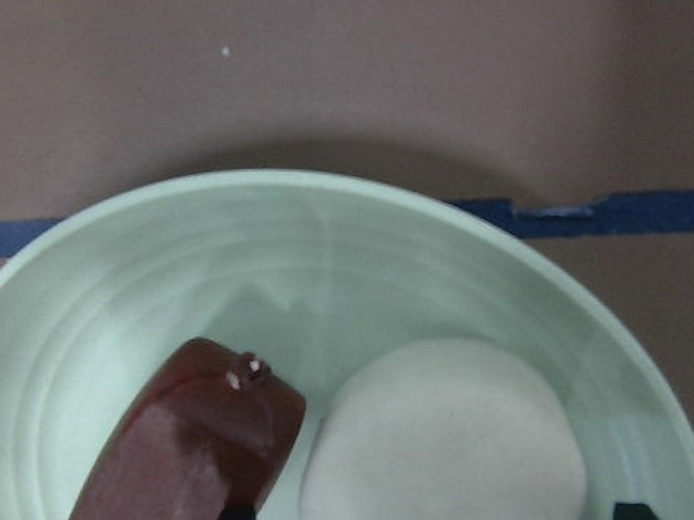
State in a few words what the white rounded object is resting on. A pale green dish
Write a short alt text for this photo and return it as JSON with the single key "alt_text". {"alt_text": "A pale green dish holding a white rounded object and a glossy reddish-brown object, on a brown surface with a blue strip"}
How much distance separates the camera from the pale green plate @ column 346, row 252? 161 mm.
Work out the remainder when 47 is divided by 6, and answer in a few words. The remainder is 5
What's the depth to the spot @ column 177, row 484? Depth: 144 mm.
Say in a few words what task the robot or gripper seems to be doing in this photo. Picking or placing items on a dish
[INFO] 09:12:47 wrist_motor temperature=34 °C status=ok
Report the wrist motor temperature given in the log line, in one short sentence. The wrist motor temperature is 34 °C.
